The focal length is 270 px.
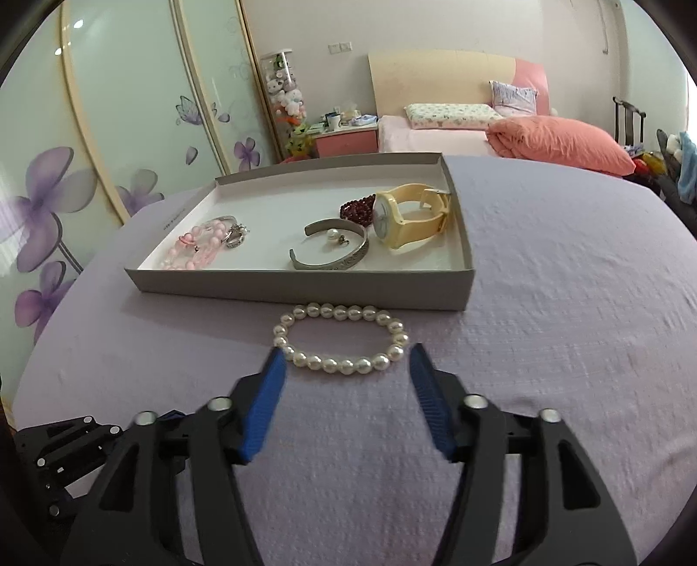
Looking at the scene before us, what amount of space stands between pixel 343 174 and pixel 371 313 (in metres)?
0.218

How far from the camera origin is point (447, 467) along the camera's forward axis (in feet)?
0.322

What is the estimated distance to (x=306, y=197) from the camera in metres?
0.309

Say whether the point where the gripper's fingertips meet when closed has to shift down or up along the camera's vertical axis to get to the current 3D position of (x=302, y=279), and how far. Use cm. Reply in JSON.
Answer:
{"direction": "up", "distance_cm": 3.8}

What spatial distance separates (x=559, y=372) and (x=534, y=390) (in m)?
0.022

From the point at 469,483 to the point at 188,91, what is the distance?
1671 mm

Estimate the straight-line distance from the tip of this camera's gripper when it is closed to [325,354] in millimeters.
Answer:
31

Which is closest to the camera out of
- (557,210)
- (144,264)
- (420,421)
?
(420,421)

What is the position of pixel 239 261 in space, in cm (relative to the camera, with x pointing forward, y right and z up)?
(23.9, -10.2, 2.0)

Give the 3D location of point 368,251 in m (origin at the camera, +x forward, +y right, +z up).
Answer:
(0.216, 0.017, 0.025)

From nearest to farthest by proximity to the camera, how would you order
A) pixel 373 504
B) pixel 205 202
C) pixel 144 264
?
pixel 373 504 → pixel 144 264 → pixel 205 202

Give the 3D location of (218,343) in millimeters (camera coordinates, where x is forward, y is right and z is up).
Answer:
(175, -93, -44)

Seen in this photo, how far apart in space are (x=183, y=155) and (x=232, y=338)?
4.375 feet

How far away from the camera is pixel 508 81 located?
53.80 inches

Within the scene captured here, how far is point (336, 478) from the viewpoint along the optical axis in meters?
0.104

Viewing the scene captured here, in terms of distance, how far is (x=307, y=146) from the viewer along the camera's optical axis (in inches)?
73.75

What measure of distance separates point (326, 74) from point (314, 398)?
2253mm

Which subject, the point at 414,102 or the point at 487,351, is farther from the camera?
the point at 414,102

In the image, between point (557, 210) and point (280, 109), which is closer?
point (557, 210)

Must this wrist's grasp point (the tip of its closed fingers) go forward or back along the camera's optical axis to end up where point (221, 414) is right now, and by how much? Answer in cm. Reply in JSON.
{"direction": "back", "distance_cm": 6.0}

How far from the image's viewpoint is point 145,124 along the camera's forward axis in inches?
30.26

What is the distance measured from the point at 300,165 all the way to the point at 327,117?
69.93 inches

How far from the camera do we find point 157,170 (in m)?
0.899

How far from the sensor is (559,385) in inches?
4.32

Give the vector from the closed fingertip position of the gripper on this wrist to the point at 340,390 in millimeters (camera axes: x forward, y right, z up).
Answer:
(10, -5, -22)

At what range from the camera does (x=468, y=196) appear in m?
0.262

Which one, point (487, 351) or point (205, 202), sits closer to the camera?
point (487, 351)
